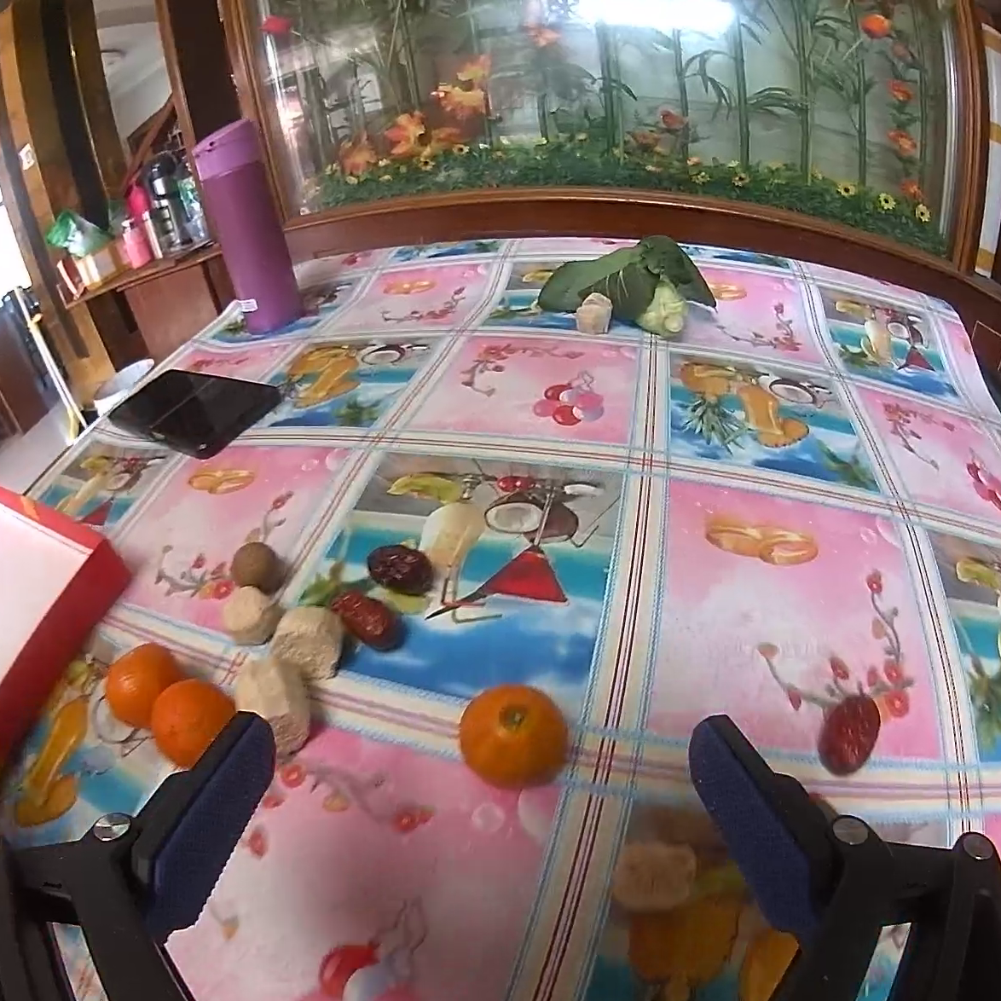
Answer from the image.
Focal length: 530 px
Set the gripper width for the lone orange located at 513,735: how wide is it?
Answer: about 3.2 cm
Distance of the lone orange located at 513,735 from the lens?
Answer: about 13.8 cm
